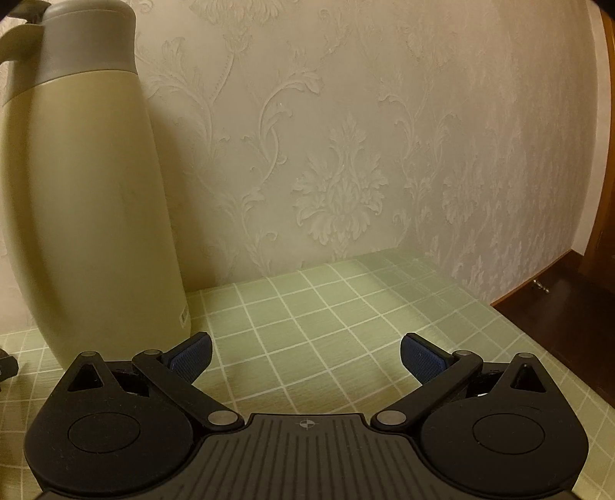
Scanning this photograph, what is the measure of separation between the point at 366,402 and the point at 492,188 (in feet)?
1.705

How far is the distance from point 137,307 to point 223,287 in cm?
15.0

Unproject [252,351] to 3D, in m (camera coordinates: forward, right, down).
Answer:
(0.227, -0.042, 0.070)

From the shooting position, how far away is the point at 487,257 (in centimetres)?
57.9

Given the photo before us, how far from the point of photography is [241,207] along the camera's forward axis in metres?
0.296

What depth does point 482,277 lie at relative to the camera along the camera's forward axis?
603mm

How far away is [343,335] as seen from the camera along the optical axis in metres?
0.244

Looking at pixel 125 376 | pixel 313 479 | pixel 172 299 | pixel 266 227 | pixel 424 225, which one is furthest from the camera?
pixel 424 225

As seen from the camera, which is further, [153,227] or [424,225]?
[424,225]

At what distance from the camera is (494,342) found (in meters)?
0.224

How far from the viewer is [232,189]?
0.283 m

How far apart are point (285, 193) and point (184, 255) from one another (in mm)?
129

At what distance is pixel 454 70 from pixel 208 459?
504 mm

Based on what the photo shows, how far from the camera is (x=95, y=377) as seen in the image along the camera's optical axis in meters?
0.070

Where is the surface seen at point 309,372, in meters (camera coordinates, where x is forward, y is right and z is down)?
(0.210, 0.005, 0.081)

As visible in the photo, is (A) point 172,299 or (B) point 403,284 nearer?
(A) point 172,299

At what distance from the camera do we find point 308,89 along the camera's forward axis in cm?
26.4

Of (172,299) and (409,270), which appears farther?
(409,270)

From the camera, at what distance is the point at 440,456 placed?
0.042 metres

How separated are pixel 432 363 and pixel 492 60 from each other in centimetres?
56.0

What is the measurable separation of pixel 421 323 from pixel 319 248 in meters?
0.161

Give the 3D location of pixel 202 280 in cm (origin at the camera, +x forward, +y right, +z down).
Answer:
(30.9, -11.3, 1.6)

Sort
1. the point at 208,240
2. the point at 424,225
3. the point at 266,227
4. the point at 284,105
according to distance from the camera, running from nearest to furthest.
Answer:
1. the point at 284,105
2. the point at 208,240
3. the point at 266,227
4. the point at 424,225
